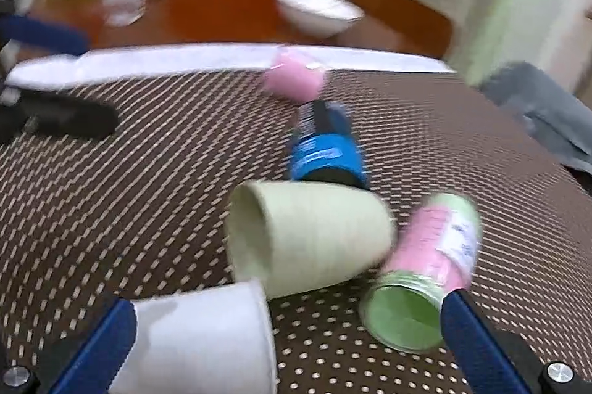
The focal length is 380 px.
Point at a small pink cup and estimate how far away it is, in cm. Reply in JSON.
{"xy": [297, 79], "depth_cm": 44.8}
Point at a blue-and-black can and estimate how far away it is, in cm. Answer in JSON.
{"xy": [325, 148], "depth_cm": 31.5}
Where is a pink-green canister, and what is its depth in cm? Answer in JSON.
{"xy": [431, 262], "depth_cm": 25.7}
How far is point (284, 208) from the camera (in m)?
0.24
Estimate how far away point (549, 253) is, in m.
0.40
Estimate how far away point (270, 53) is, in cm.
59.1
